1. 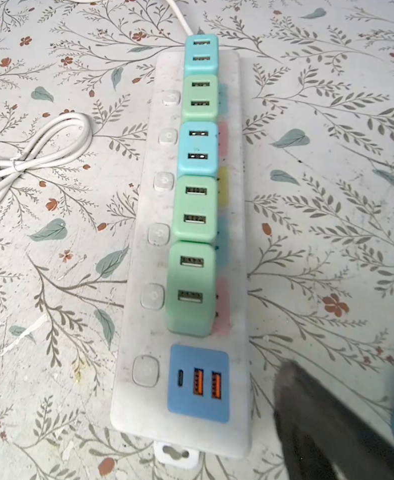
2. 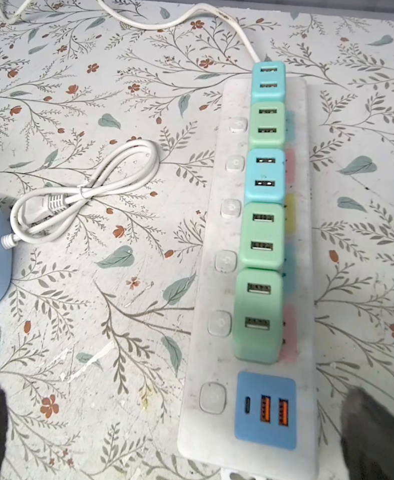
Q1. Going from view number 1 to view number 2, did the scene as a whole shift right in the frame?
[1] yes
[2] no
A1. 1

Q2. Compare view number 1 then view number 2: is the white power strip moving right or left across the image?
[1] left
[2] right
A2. 2

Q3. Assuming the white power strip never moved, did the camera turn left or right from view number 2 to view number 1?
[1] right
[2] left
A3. 1

